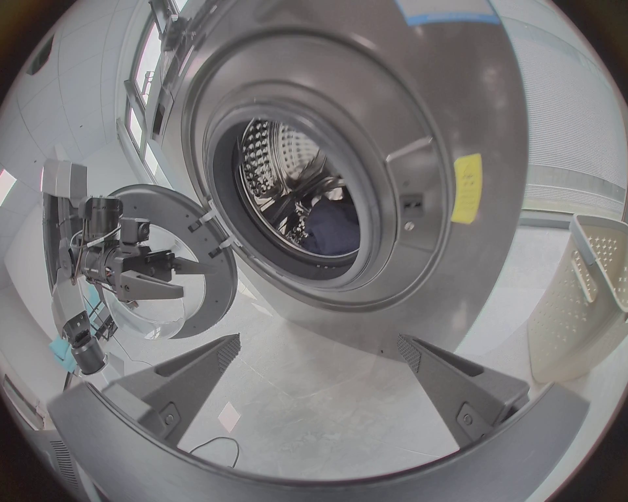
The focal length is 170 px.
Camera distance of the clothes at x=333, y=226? Approx. 0.361 m
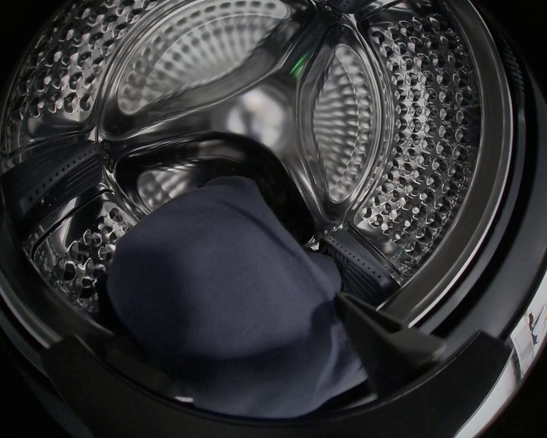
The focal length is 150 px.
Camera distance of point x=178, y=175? Approx. 0.183 m
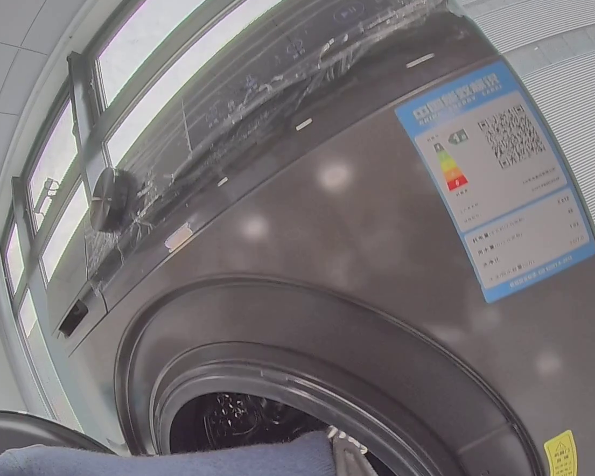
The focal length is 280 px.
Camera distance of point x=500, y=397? Approx. 0.110 m
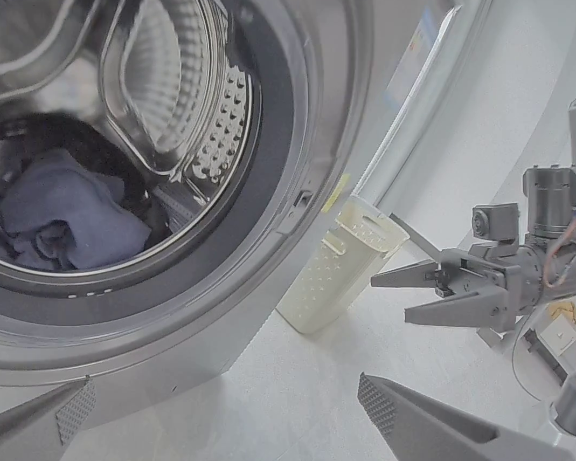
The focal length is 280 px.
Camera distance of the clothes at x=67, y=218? Approx. 0.225 m
